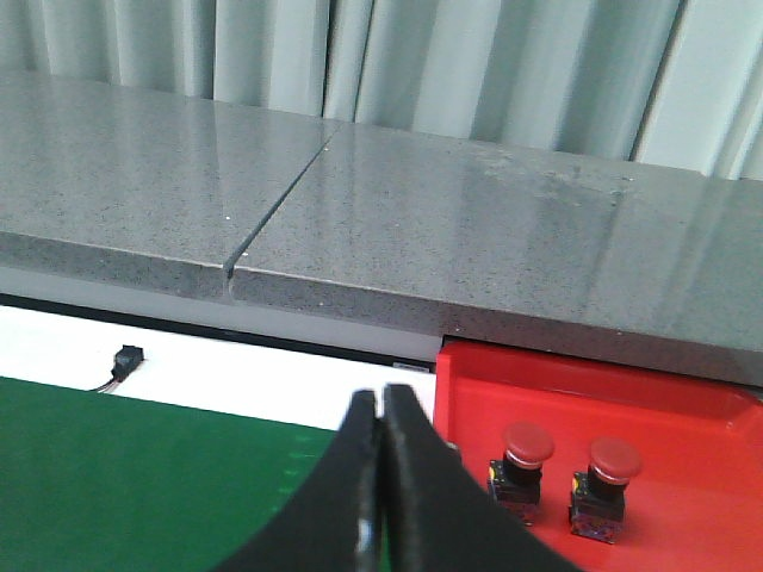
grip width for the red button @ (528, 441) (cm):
3.3
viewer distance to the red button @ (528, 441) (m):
0.432
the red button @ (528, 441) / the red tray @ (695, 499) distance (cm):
18.5
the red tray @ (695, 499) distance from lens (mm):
500
